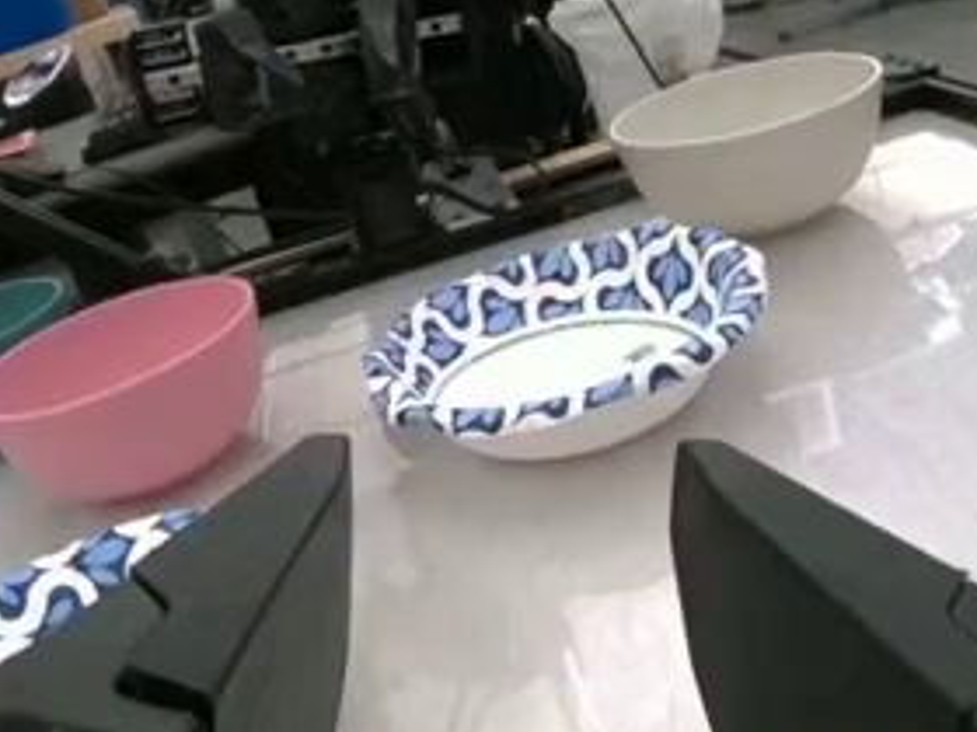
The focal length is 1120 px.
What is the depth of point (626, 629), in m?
0.346
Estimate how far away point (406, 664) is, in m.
0.360
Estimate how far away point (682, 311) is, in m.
0.512
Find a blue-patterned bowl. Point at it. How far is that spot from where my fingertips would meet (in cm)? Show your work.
Where the fingertips would meet: at (503, 488), depth ≈ 10.9 cm
Blue-patterned bowl: at (553, 353), depth ≈ 53.0 cm
Ahead = object depth − fingertip depth = 53.0 − 10.9 = 42.1 cm
Right of the fingertips ≈ 6.4 cm
Down from the fingertips ≈ 0.8 cm
Straight-line distance = √(ahead² + right² + down²) = √(42.1² + 6.4² + 0.8²) = 42.6 cm
